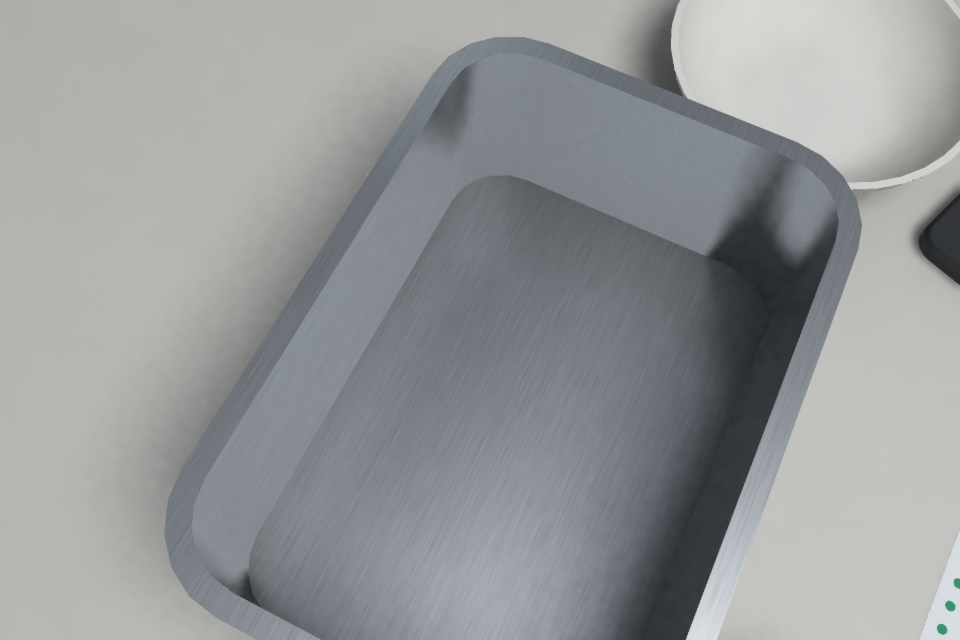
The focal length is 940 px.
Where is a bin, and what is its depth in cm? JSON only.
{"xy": [525, 371], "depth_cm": 35.3}
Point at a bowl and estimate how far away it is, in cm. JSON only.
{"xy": [832, 78], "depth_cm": 41.2}
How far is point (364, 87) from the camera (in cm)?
40.9
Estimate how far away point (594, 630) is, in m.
0.32
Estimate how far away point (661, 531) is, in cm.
33.0
